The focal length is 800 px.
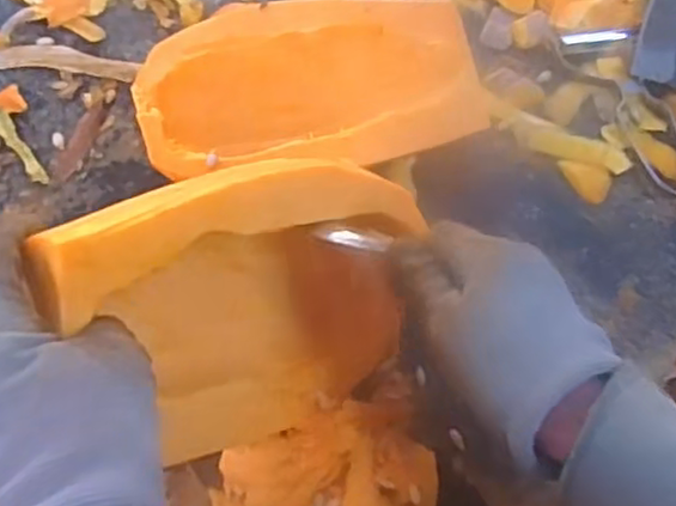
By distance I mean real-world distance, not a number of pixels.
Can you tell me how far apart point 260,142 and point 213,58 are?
0.067m

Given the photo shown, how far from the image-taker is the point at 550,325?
368 mm

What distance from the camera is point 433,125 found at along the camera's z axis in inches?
20.58

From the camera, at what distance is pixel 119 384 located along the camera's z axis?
12.44 inches

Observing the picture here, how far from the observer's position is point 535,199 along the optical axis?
21.78 inches

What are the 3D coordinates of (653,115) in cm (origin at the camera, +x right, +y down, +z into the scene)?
(23.1, -10.2, 57.5)

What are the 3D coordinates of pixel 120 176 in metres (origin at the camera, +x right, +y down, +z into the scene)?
(-0.156, -0.057, 0.571)

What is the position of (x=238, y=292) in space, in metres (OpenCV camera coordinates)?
(-0.057, 0.021, 0.465)

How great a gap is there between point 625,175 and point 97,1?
1.399ft

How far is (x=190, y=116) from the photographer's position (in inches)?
20.95

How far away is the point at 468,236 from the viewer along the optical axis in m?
0.403

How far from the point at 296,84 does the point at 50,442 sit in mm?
316

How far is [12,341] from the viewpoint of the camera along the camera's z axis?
31.2 cm

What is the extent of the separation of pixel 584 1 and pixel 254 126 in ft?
0.939

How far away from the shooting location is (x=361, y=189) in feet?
1.453

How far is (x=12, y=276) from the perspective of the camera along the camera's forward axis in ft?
1.092

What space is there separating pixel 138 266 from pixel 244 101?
0.217 m
